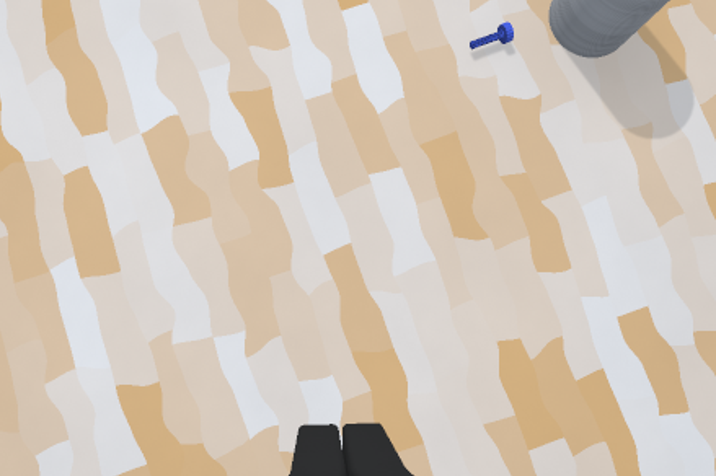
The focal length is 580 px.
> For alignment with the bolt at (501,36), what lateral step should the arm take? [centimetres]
Around 9.4 cm right.
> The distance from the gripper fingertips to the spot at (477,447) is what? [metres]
My estimate: 0.158 m.
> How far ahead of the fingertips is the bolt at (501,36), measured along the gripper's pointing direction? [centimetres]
Around 18.4 cm to go.
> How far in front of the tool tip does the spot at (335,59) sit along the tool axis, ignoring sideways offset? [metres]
I'd say 0.186 m.
